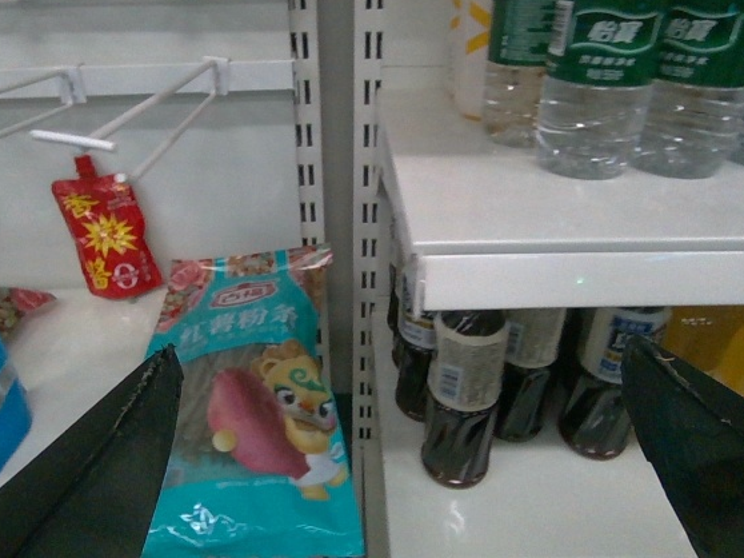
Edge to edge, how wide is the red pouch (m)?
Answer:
0.086
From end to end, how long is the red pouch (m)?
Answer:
0.176
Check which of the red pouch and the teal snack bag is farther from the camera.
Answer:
red pouch
